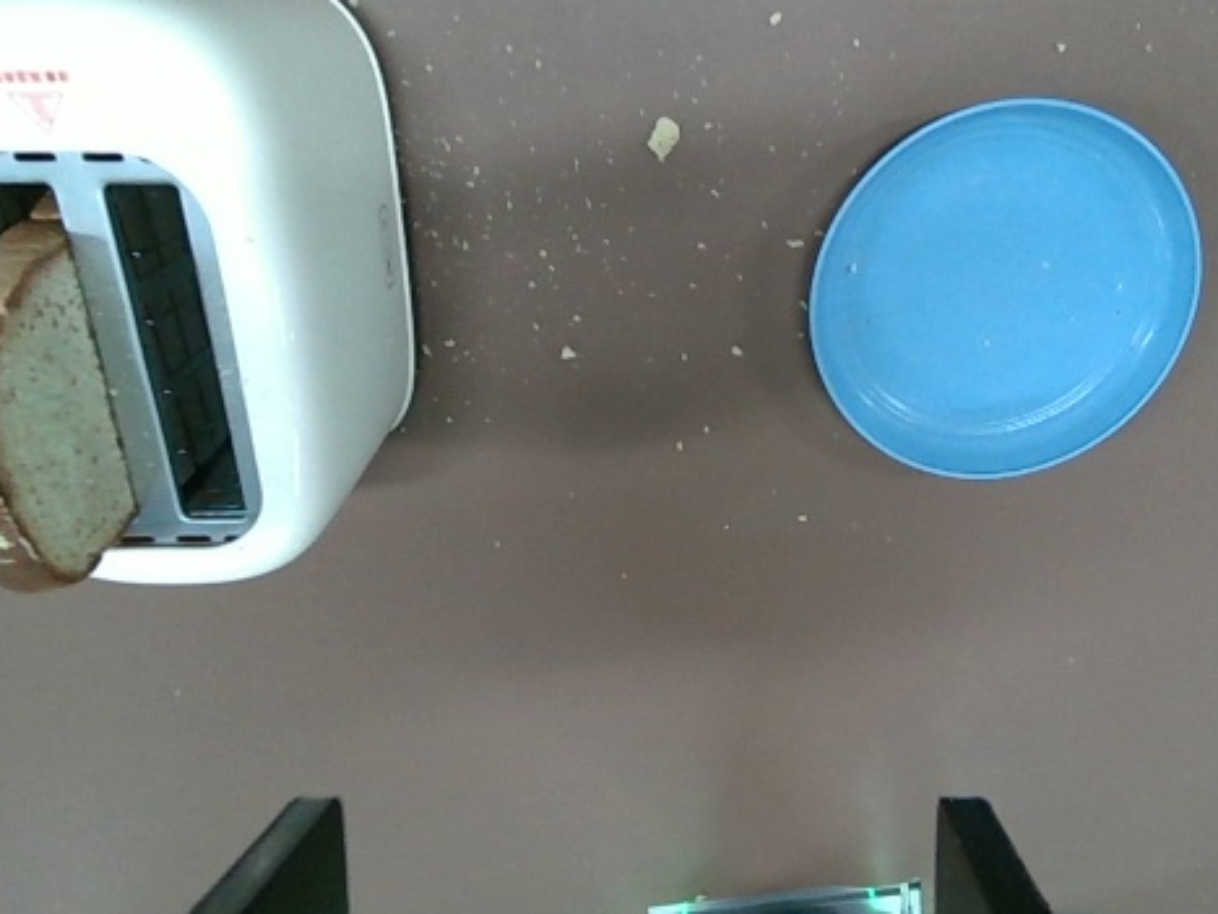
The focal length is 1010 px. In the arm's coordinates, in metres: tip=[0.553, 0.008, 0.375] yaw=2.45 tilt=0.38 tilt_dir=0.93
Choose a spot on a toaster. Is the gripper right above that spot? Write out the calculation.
Toaster: at (188, 100)
Spot straight below the gripper: (668, 220)
Error right in the image ≈ -0.150 m
Error up in the image ≈ 0.085 m
Image right, in the arm's axes = (cos(yaw), sin(yaw)) = (cos(2.45), sin(2.45)) = (-0.770, 0.638)
Image up, in the arm's axes = (-sin(yaw), cos(yaw)) = (-0.638, -0.770)
Move = error right × image right + error up × image up = -0.150 × (-0.770, 0.638) + 0.085 × (-0.638, -0.770) = (0.061, -0.161) m
New position = tip + move = (0.553, 0.008) + (0.061, -0.161) = (0.614, -0.153) m
Distance to move = √(0.061² + (-0.161)²) = 0.172 m
Lined up (within 0.02 m)? 0.172 ≥ 0.02, so no
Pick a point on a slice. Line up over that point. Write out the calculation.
Slice: at (3, 376)
Spot straight below the gripper: (668, 220)
Error right in the image ≈ -0.198 m
Error up in the image ≈ 0.015 m (as if seen from straight overhead; perspective puts the point's pixel below the landing spot)
Image right, in the arm's axes = (cos(yaw), sin(yaw)) = (cos(2.45), sin(2.45)) = (-0.770, 0.638)
Image up, in the arm's axes = (-sin(yaw), cos(yaw)) = (-0.638, -0.770)
Move = error right × image right + error up × image up = -0.198 × (-0.770, 0.638) + 0.015 × (-0.638, -0.770) = (0.143, -0.138) m
New position = tip + move = (0.553, 0.008) + (0.143, -0.138) = (0.696, -0.130) m
Distance to move = √(0.143² + (-0.138)²) = 0.199 m
Lined up already (within 0.02 m)? 0.199 ≥ 0.02, so no
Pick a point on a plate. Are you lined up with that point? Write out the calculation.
Plate: at (1008, 272)
Spot straight below the gripper: (668, 220)
Error right in the image ≈ 0.174 m
Error up in the image ≈ -0.031 m
Image right, in the arm's axes = (cos(yaw), sin(yaw)) = (cos(2.45), sin(2.45)) = (-0.770, 0.638)
Image up, in the arm's axes = (-sin(yaw), cos(yaw)) = (-0.638, -0.770)
Move = error right × image right + error up × image up = 0.174 × (-0.770, 0.638) + (-0.031) × (-0.638, -0.770) = (-0.114, 0.135) m
New position = tip + move = (0.553, 0.008) + (-0.114, 0.135) = (0.439, 0.143) m
Distance to move = √((-0.114)² + 0.135²) = 0.177 m
Lined up (within 0.02 m)? 0.177 ≥ 0.02, so no
